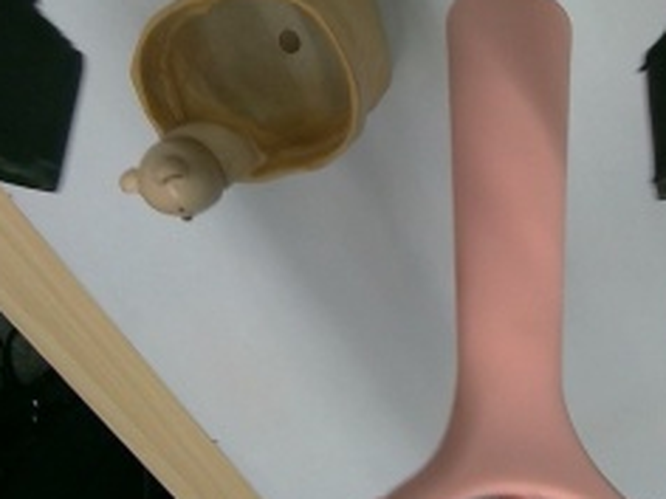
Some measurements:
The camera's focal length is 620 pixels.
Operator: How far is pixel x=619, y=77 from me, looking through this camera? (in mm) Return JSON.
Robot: {"result_mm": 239}
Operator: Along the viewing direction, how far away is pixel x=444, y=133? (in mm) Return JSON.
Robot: {"result_mm": 272}
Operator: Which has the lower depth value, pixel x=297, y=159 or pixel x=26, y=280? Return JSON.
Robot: {"result": "pixel x=297, y=159"}
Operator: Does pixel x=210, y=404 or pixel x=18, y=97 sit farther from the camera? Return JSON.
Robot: {"result": "pixel x=210, y=404"}
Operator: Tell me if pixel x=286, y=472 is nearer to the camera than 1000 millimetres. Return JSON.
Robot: {"result": true}
